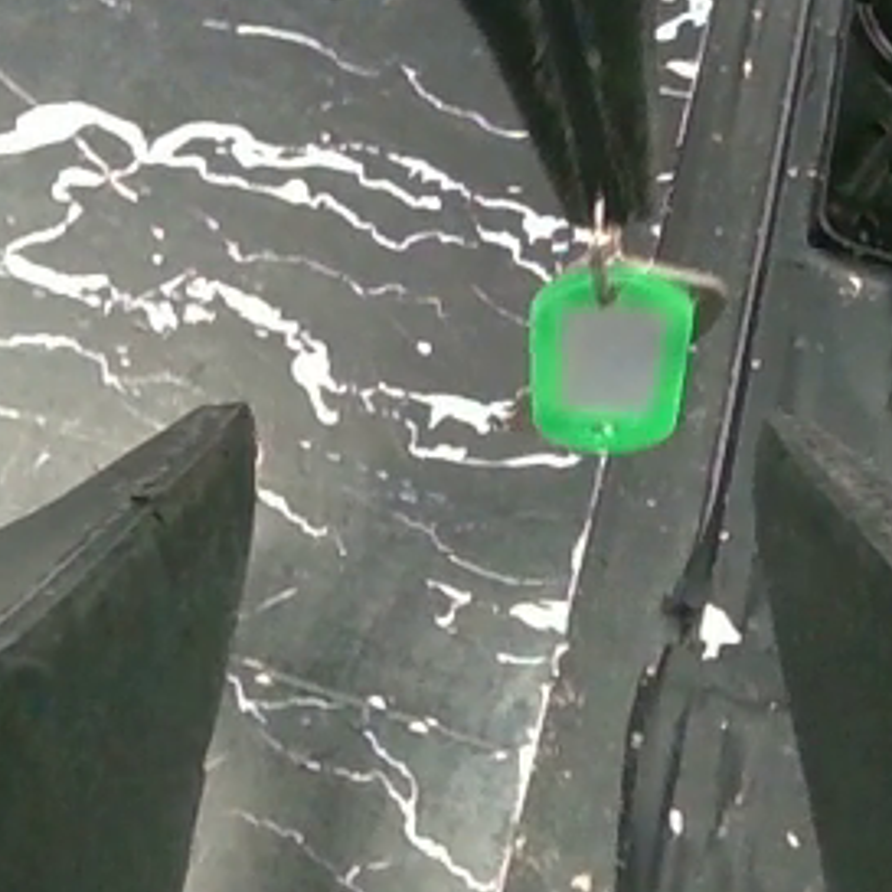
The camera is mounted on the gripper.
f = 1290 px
[request] Quick check: width of the light green plastic tag at (602, 357), in inches? Tell me briefly.
[reply] 0.8 inches wide.
[request] How far away from the viewer does the light green plastic tag at (602, 357) sit, in inches? Answer in a sentence.
[reply] It's 6.8 inches away.
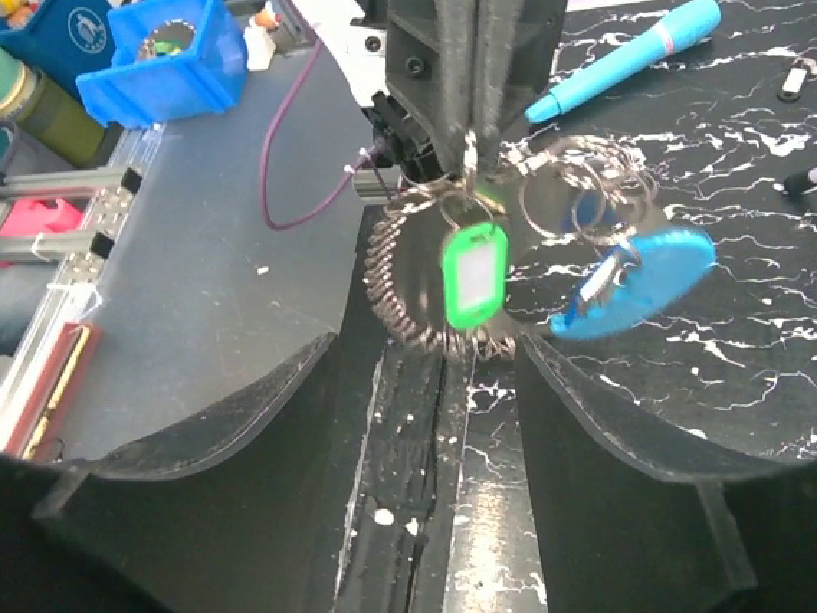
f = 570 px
[request] Quick check: width of the blue bin at (135, 94), in inches? Tell me briefly.
[reply] 9.5 inches wide.
[request] How far away from the viewer does the blue bin at (135, 94) sit, in inches? Answer in a sentence.
[reply] It's 32.4 inches away.
